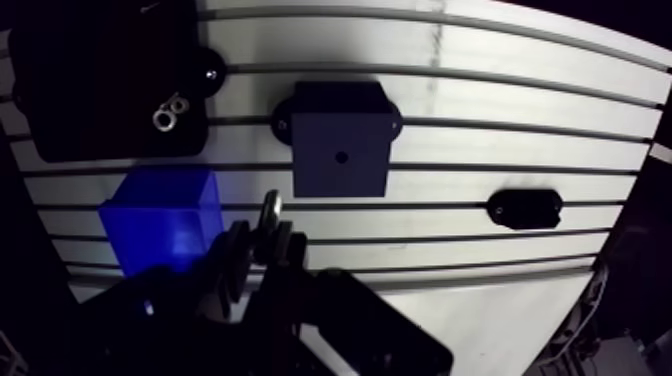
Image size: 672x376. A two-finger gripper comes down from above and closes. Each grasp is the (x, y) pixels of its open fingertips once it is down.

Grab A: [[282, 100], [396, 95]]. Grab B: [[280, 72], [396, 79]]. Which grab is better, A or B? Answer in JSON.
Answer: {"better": "A", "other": "slips"}

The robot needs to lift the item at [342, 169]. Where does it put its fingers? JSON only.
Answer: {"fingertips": [[283, 105], [395, 104]]}

